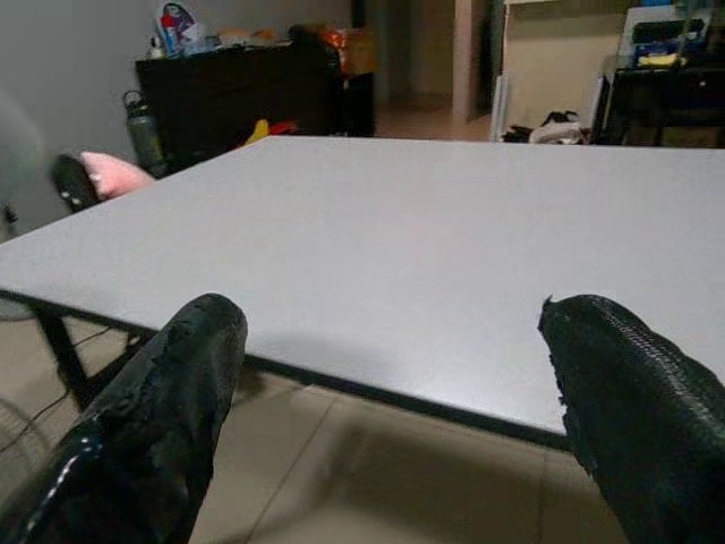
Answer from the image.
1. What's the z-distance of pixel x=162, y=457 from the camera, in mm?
~65 mm
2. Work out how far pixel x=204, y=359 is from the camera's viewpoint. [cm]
~7.9 cm
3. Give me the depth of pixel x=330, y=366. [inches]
~12.6 in
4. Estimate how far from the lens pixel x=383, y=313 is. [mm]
~371 mm
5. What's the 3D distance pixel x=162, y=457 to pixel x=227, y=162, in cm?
~85.7 cm
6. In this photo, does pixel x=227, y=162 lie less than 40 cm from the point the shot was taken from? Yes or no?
no
